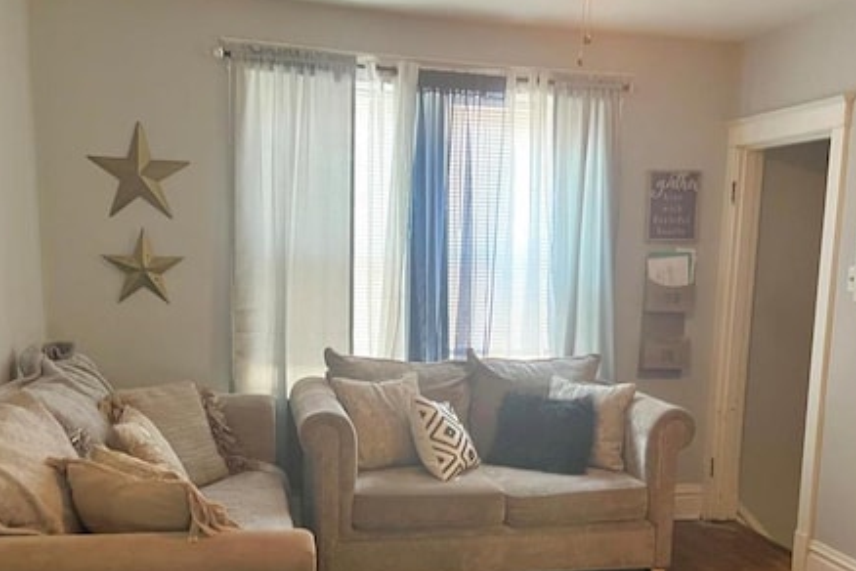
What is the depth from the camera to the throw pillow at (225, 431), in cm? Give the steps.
Edges: (200, 388), (242, 471)
Actual span parallel to the image plane ≈ 39.4 cm
Apparent span = √((242 - 200)² + (471 - 388)²) = 93 px
Focal length ≈ 850 px
Distance from the camera = focal length · actual span / apparent span = 850 · 39.4 / 93 = 360.1 cm
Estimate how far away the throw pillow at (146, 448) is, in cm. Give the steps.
Edges: (110, 438), (190, 479)
Actual span parallel to the image plane ≈ 28.5 cm
Apparent span = √((190 - 110)² + (479 - 438)²) = 90 px
Distance from the camera = focal length · actual span / apparent span = 850 · 28.5 / 90 = 269.2 cm
